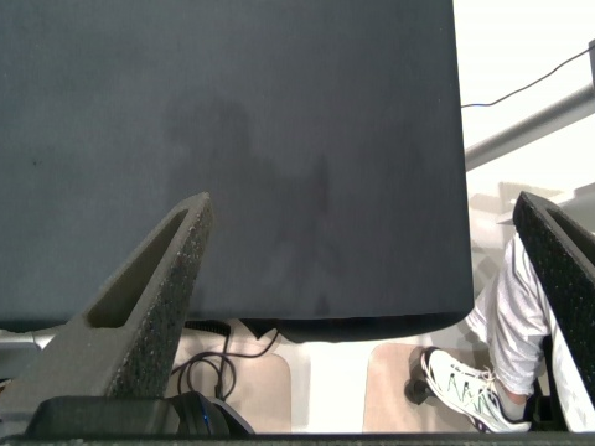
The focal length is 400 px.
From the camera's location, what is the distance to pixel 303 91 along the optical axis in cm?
35.5

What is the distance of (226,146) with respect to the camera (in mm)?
330

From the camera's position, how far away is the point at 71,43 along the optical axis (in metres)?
0.314

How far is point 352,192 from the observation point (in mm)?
350

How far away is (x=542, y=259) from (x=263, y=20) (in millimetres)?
330

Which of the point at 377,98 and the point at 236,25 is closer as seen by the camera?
the point at 236,25

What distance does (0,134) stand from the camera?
11.50 inches

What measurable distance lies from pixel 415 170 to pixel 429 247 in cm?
7.3

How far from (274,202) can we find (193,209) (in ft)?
0.718

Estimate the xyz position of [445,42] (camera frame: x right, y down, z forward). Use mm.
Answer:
(154, -187, 405)

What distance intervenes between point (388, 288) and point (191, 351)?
2.289 feet

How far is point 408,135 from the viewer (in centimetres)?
37.4

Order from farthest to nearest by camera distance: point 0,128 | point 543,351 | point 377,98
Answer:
point 543,351 > point 377,98 > point 0,128

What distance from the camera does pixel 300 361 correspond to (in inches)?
38.23

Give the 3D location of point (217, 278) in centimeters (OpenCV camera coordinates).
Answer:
(-6.0, 4.2, 31.1)

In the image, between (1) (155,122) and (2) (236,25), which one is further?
(2) (236,25)

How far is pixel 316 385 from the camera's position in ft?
3.180

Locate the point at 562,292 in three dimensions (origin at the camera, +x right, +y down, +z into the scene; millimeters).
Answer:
(65, 17, 94)

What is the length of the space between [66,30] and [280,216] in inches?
8.41

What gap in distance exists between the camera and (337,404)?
0.971 meters

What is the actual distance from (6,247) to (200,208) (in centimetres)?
23.6

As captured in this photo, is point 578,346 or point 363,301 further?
point 363,301

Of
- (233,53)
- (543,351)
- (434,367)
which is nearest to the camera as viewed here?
(233,53)
